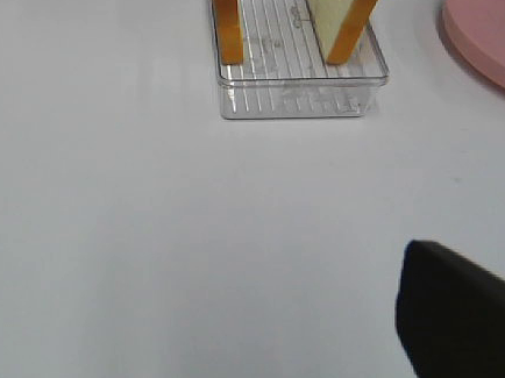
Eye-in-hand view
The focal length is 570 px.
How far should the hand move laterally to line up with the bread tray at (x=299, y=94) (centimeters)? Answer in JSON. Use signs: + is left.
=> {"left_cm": -10.8}
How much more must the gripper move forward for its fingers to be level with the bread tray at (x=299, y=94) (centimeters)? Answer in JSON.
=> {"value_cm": 33.3}
